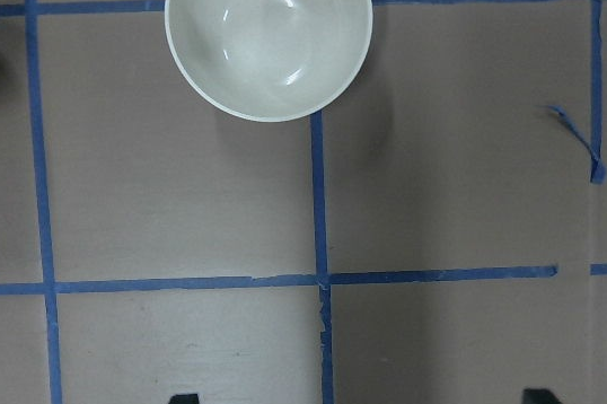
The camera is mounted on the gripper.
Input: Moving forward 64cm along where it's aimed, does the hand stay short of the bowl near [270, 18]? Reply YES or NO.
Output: NO
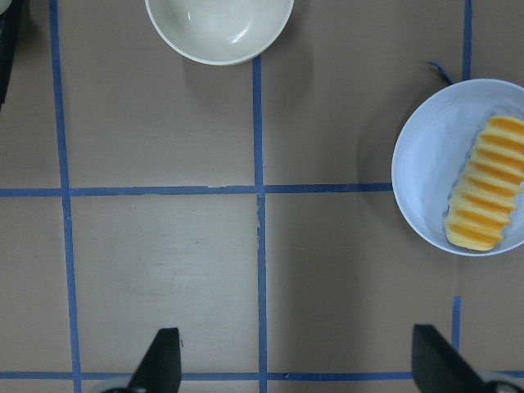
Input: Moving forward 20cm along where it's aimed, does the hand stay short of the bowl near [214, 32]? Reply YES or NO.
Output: YES
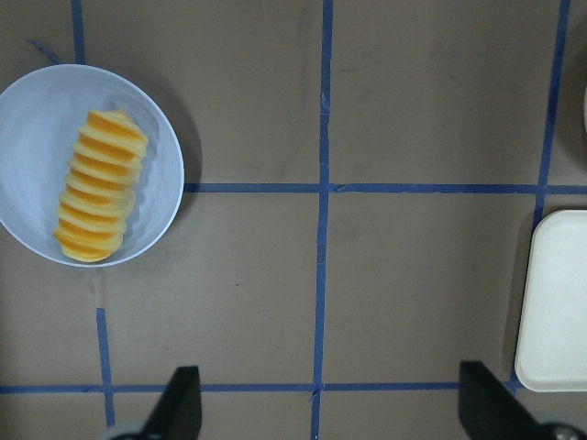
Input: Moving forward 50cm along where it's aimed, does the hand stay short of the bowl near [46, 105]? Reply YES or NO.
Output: NO
